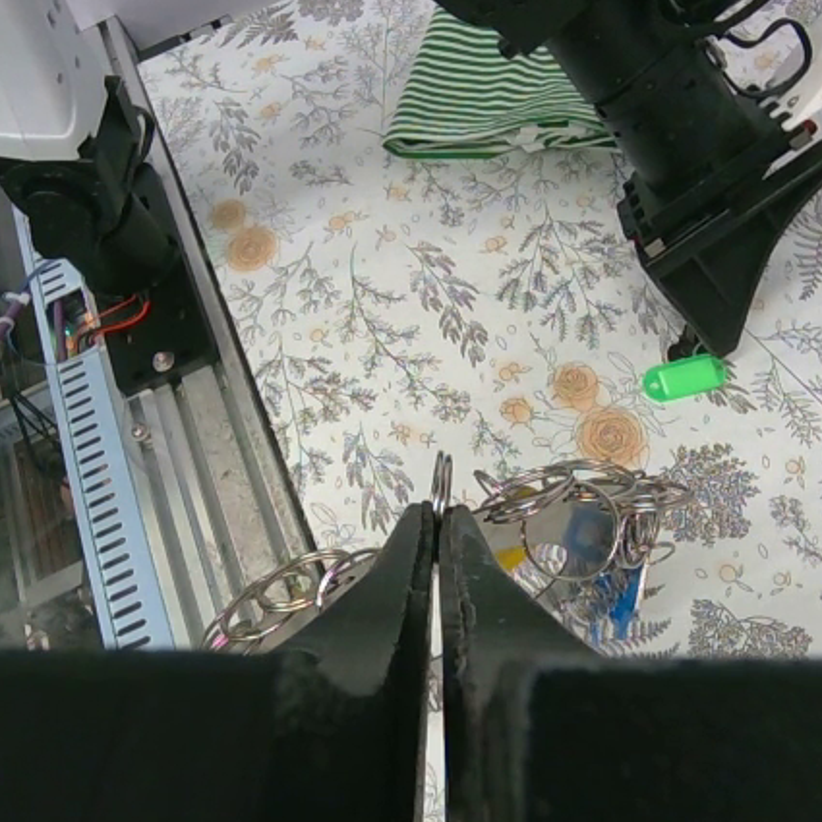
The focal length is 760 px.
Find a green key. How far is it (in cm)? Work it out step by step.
Position in the image: (701, 374)
Endpoints: (643, 389), (725, 367)
Span in pixels = sqrt((725 - 643)^2 + (389 - 367)^2) = 85 px
True span: about 4.9 cm
Depth = focal length * true span / span in pixels = 760 * 4.9 / 85 = 43.8 cm
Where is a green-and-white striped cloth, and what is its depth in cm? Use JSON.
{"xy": [472, 103], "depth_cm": 54.9}
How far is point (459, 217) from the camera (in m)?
0.53
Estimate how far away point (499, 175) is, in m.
0.54
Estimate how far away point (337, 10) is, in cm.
64.1
